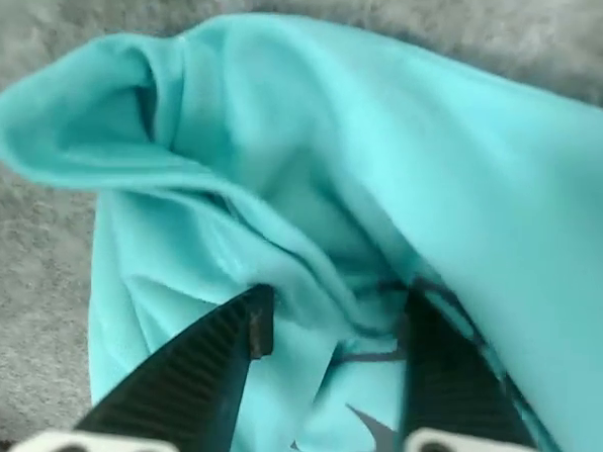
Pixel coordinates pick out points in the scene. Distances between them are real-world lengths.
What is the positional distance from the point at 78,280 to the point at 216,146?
0.082 metres

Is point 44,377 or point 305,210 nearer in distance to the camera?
point 305,210

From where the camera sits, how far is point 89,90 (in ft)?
0.320

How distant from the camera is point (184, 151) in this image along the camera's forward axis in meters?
0.112

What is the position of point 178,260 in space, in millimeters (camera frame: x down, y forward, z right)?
(10, 127, -34)

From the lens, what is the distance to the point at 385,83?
9.3 centimetres

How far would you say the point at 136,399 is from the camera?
8.6cm

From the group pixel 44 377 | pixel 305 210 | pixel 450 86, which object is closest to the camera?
pixel 450 86

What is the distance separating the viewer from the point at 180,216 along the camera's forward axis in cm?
12.3

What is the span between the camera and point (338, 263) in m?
0.122

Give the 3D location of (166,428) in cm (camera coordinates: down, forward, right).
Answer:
(3.6, 8.1, -2.4)

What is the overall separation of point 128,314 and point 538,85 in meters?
0.125

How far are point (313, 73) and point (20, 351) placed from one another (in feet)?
0.558

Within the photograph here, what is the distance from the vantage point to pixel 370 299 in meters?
0.125

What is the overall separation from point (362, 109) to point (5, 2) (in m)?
0.086

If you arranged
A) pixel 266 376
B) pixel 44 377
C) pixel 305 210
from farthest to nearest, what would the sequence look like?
pixel 44 377 > pixel 266 376 > pixel 305 210

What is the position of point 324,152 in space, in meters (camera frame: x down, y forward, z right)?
(-0.017, 0.106, 0.005)

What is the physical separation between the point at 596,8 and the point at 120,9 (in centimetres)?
10.1

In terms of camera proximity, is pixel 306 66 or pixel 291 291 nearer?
pixel 306 66

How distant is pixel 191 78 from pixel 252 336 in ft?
0.213

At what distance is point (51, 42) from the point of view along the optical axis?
4.31 inches

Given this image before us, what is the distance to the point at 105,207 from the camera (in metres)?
0.125

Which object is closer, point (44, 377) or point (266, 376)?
point (266, 376)
